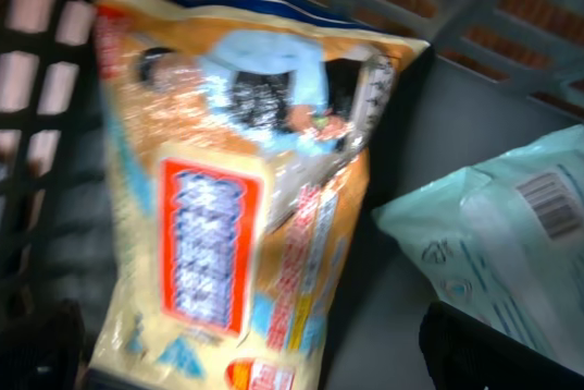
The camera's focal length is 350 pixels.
Question: Would the pale green packet @ (492, 228) be on the right or left hand side of a person looking over the camera's shoulder?
Answer: right

Question: Would nudging the pale green packet @ (492, 228) a little to the left in the camera's view make the gap between the pale green packet @ (492, 228) and the gripper larger or smaller?
Answer: smaller

